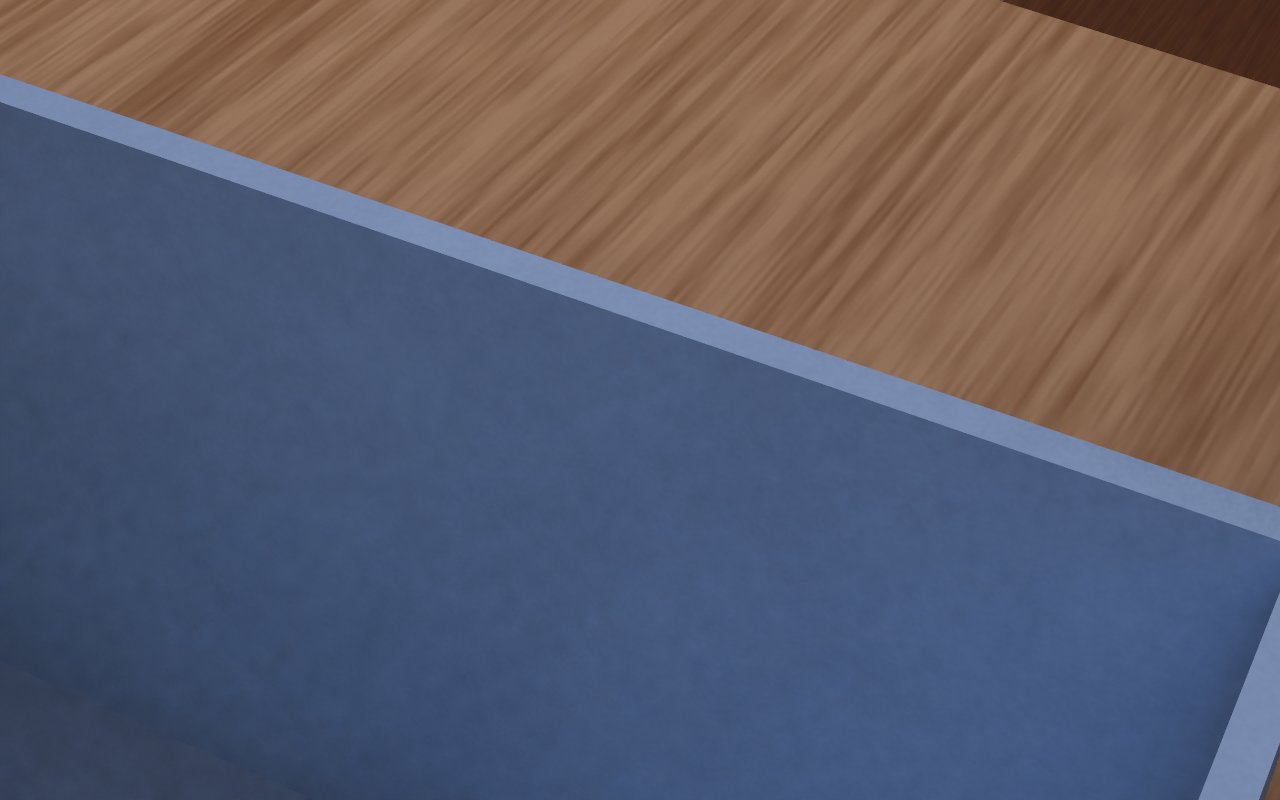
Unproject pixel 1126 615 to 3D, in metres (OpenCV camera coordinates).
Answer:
(0.053, 0.023, 0.240)

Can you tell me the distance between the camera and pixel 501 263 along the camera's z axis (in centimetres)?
25.4

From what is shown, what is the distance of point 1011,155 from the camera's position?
0.478m

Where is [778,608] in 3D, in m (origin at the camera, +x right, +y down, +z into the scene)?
(0.017, 0.025, 0.266)

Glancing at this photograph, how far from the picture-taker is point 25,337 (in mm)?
303

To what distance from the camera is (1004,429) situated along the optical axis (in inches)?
9.27

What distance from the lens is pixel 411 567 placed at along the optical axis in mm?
294

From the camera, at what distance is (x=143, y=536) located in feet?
1.048

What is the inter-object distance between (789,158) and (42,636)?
0.652 ft

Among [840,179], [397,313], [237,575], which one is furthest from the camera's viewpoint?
[840,179]

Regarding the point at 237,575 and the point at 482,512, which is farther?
the point at 237,575

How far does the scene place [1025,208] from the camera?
464 mm

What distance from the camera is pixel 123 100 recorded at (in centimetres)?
48.5

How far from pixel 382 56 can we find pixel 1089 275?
0.543 feet

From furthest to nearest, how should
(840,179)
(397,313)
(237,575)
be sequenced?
(840,179)
(237,575)
(397,313)

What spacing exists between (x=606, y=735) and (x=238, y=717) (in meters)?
0.070

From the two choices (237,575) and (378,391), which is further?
(237,575)

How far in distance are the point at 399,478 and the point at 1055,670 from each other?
0.285ft

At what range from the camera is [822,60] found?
504mm

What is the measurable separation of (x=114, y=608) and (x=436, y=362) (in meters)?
0.094

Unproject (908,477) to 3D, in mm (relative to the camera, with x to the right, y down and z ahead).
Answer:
(29, 8, 243)

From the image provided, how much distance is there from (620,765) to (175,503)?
72mm
